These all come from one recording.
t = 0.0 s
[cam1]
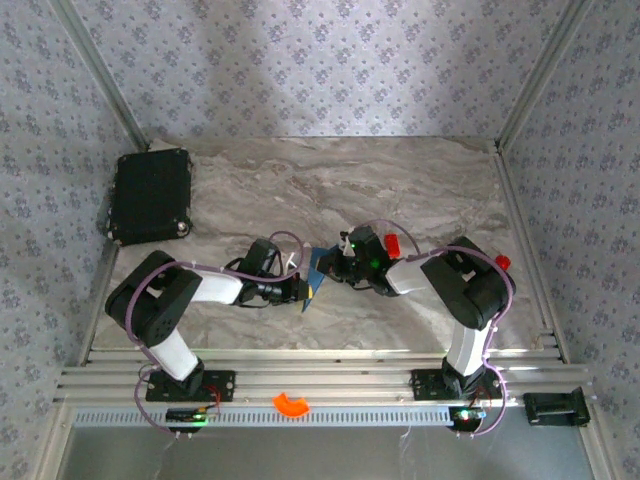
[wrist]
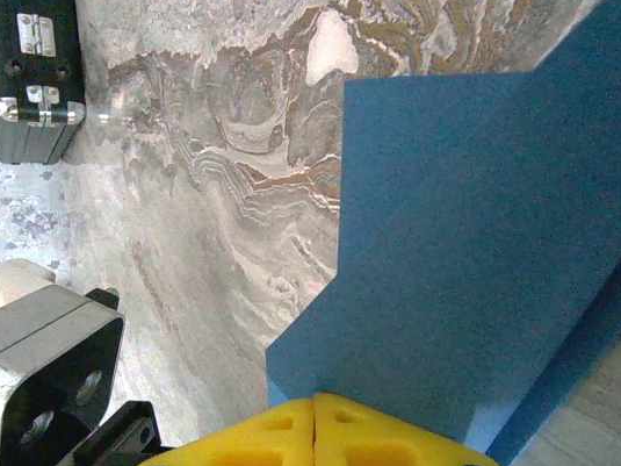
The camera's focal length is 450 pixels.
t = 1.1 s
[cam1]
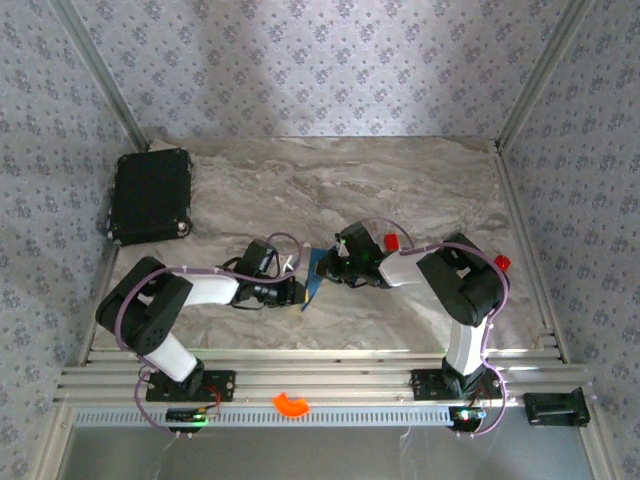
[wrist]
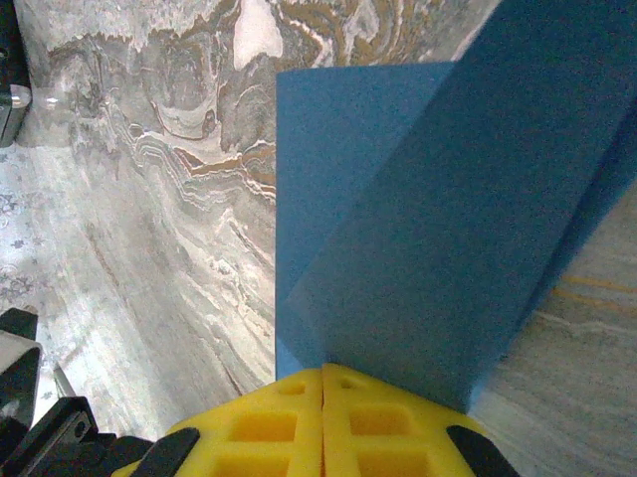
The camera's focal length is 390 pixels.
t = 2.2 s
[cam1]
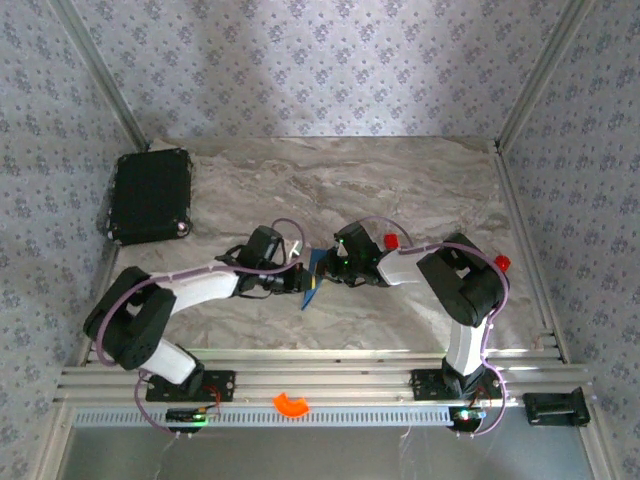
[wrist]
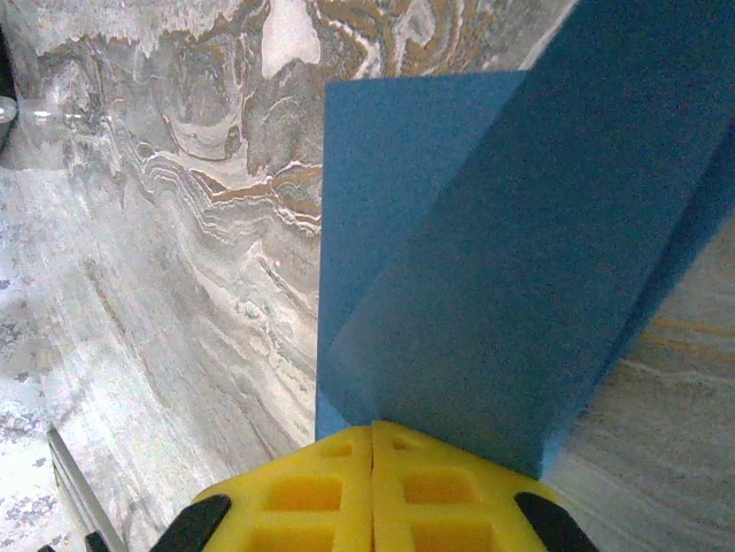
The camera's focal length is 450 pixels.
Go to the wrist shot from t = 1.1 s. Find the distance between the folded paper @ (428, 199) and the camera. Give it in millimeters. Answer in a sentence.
I'd say 67 mm.
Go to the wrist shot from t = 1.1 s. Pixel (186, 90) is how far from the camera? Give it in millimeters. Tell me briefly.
Estimated at 128 mm.
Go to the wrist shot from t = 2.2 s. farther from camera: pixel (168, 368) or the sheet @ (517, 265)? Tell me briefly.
pixel (168, 368)
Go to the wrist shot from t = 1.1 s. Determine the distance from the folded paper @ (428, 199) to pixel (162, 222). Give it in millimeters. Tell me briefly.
Around 126 mm, point to point.
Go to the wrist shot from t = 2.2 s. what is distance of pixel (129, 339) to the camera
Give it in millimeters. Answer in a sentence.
Its depth is about 223 mm.
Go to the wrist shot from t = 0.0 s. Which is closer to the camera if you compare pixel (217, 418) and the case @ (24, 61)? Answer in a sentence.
It looks like pixel (217, 418) is nearer.
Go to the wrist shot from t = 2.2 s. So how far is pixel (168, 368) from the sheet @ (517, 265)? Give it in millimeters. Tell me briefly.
About 166 mm apart.
